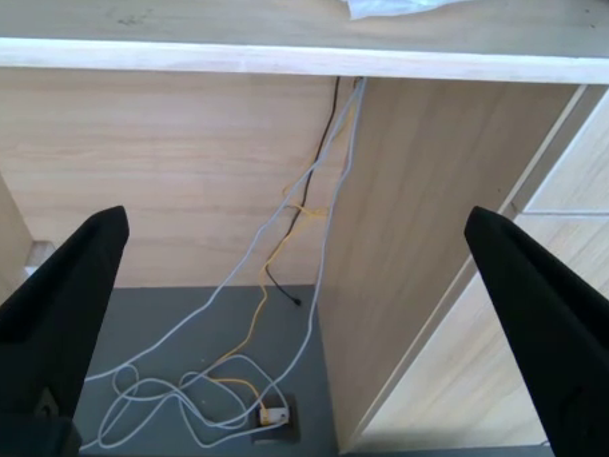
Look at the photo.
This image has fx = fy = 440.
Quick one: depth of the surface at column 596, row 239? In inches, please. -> Roughly 17.9in from the viewpoint.
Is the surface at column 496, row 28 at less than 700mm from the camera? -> yes
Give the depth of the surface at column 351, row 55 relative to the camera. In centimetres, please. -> 27.6cm from the camera.
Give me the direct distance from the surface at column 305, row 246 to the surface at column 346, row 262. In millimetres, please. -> Straight line: 224mm.
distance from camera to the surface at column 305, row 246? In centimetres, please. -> The surface at column 305, row 246 sits about 120.5cm away.
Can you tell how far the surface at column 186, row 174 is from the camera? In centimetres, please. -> Approximately 99.1cm.
